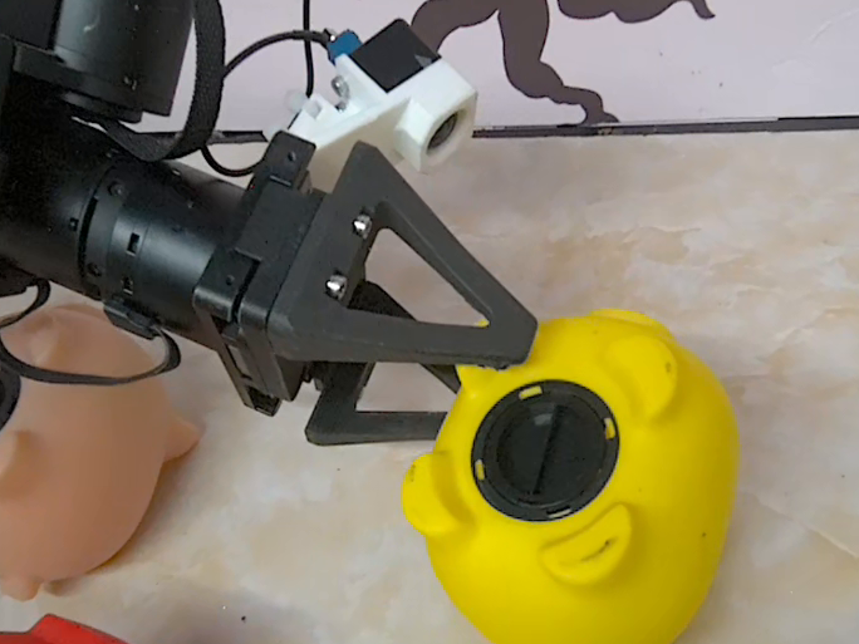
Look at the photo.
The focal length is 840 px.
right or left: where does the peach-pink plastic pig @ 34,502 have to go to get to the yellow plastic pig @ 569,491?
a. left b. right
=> b
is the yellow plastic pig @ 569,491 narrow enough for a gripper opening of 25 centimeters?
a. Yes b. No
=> a
